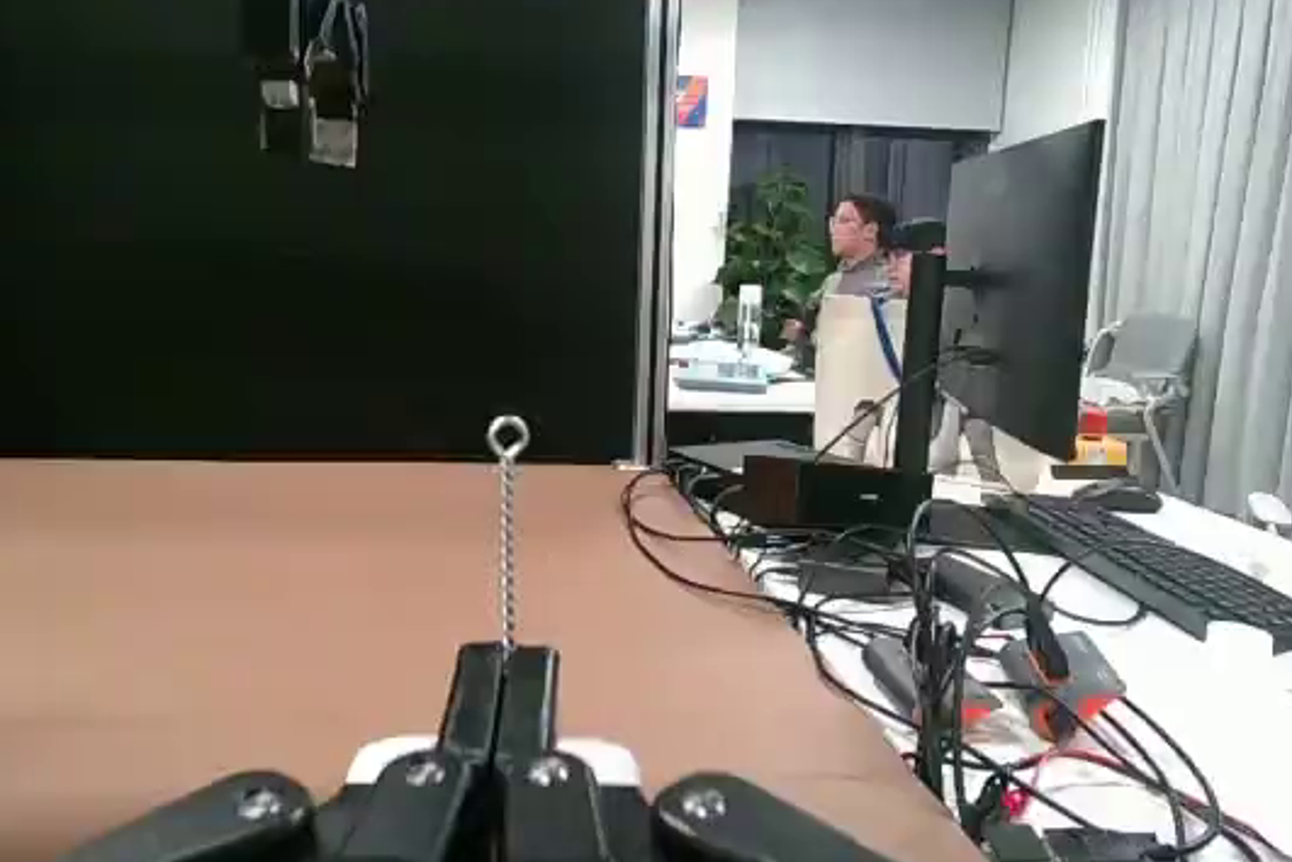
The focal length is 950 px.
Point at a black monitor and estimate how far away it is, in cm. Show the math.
Location: (1025, 200)
Endpoints: (1003, 429), (1028, 143)
Span in the image = √((1028 - 1003)² + (429 - 143)²) = 287 px
True span ≈ 30.9 cm
Distance from the camera = focal length × true span / span in the image = 950 × 30.9 / 287 = 102.3 cm
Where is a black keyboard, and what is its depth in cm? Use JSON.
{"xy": [1191, 590], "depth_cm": 87.5}
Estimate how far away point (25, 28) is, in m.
1.235
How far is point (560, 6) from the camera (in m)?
1.271
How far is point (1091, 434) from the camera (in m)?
1.443
